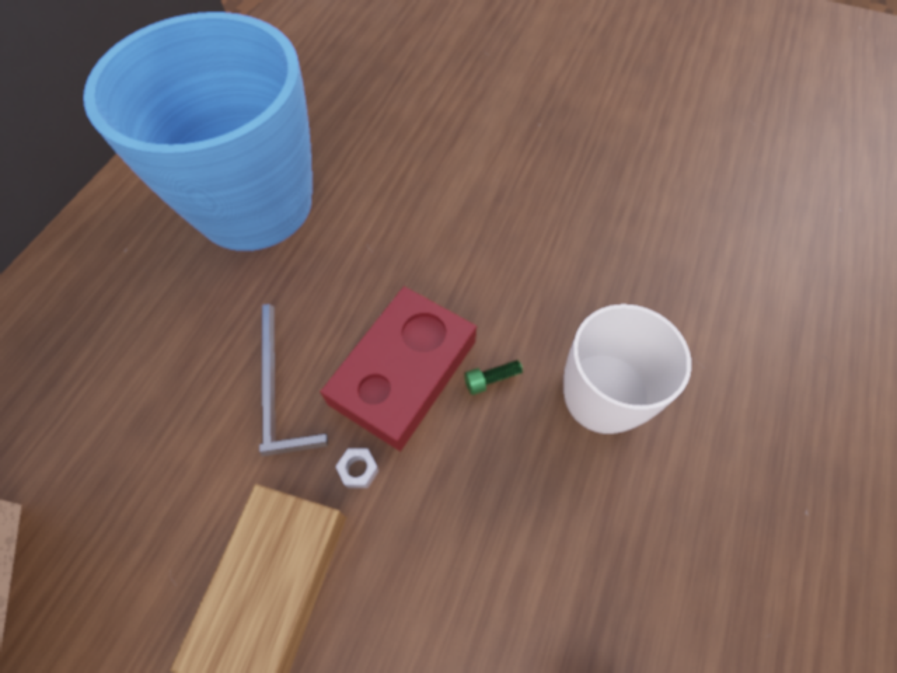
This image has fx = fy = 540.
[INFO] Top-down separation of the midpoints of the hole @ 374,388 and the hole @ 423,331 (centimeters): 4 centimeters
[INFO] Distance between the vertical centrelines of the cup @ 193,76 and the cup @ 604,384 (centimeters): 23 centimeters
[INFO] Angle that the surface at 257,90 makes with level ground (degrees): 81°
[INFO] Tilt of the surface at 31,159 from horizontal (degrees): 90°
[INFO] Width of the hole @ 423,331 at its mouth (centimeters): 2 centimeters
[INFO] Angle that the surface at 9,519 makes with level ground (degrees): 90°
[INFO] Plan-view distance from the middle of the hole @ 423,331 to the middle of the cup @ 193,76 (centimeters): 15 centimeters
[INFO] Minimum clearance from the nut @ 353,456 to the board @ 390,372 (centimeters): 1 centimeter
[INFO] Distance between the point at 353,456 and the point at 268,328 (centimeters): 9 centimeters
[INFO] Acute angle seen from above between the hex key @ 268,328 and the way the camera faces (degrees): 8°
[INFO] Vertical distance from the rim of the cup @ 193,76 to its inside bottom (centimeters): 8 centimeters
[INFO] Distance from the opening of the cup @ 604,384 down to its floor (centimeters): 4 centimeters
